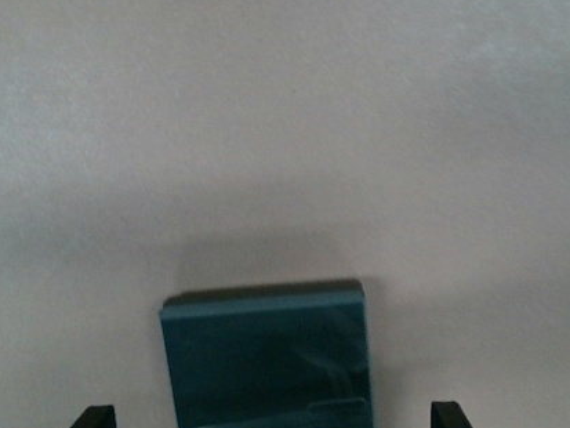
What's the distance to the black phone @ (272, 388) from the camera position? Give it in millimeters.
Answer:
It's 180mm away.
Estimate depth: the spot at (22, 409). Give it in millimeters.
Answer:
Depth: 210mm.
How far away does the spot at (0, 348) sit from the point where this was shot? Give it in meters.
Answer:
Its depth is about 0.207m.
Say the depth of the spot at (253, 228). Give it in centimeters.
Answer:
Around 19.1cm.
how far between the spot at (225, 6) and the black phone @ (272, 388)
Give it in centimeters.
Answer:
12.9cm
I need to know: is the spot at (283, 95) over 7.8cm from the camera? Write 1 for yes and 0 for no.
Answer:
1
